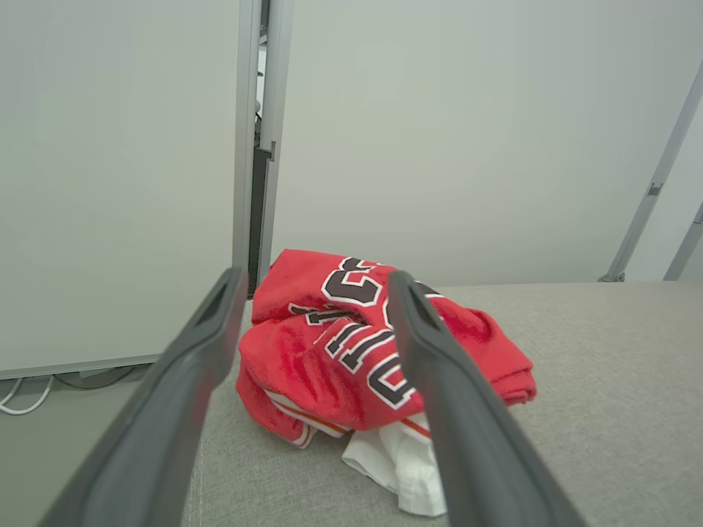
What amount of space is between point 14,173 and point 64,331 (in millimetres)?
282

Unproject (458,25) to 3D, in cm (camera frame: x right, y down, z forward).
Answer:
(18.2, -40.9, 62.2)

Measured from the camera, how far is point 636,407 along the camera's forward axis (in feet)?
1.052

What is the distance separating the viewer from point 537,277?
39.63 inches

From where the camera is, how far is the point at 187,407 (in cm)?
6.5

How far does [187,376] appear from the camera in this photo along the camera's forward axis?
2.68 inches

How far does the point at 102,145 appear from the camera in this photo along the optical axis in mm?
495

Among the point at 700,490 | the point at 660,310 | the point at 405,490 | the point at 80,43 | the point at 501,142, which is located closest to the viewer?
the point at 405,490

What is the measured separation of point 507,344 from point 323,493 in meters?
0.142

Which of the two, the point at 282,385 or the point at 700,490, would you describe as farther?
the point at 700,490

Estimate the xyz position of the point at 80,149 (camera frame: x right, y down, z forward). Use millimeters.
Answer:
(-400, -168, 486)

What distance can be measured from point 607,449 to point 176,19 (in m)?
0.671

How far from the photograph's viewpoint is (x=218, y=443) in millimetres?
248

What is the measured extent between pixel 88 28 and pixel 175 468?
0.602 metres

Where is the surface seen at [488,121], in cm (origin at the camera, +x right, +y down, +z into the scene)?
(26.8, -28.0, 73.0)

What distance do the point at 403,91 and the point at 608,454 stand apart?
0.587 meters

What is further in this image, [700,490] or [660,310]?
[660,310]

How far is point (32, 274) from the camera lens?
525mm

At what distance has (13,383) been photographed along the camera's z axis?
630 millimetres

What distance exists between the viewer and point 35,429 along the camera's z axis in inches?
22.22

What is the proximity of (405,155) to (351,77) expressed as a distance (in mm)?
178

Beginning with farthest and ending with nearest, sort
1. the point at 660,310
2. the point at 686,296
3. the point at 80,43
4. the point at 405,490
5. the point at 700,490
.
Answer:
the point at 686,296
the point at 660,310
the point at 80,43
the point at 700,490
the point at 405,490

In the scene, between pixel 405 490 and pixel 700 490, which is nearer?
pixel 405 490
